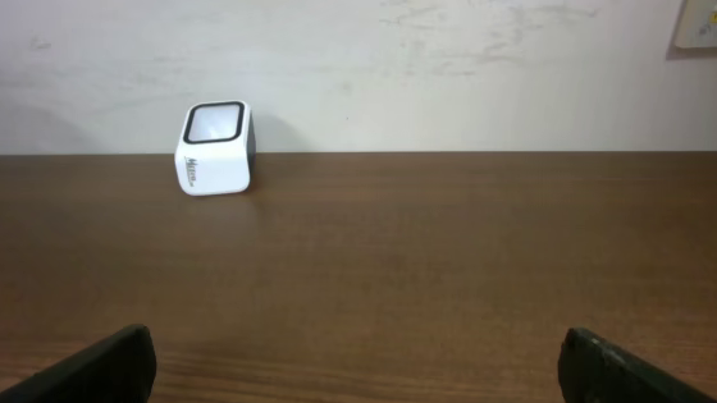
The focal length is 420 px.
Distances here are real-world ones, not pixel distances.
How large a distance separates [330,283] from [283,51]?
0.351m

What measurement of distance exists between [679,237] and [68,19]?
0.807 m

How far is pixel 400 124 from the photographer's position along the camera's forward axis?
0.606m

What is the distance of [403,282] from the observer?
1.222 ft

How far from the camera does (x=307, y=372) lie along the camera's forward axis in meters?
0.294

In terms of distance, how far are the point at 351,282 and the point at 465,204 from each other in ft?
0.609

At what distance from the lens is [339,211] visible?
486mm

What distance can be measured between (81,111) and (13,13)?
0.155 meters

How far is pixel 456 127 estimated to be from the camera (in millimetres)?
599

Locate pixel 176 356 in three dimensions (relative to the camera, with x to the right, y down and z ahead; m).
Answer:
(-0.137, 0.116, 0.311)

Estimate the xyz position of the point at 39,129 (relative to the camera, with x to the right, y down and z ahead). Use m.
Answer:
(-0.531, -0.119, 0.677)

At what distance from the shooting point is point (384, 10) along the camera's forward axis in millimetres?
529

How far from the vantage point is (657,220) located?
43.7 cm

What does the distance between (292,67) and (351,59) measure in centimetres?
8.4

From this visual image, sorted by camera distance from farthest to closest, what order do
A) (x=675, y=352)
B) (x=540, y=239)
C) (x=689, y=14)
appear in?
(x=689, y=14)
(x=540, y=239)
(x=675, y=352)

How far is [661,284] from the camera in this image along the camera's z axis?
35.5 centimetres

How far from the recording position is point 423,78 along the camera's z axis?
56.8 cm

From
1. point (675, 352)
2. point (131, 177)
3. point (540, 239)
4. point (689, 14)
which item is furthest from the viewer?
point (131, 177)

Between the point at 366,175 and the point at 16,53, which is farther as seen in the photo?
the point at 16,53

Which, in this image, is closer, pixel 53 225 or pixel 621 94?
pixel 53 225

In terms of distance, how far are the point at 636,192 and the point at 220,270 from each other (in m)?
0.476

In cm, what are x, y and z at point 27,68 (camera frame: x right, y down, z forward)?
(-50.8, -20.5, 62.4)

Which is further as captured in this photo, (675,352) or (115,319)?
(115,319)
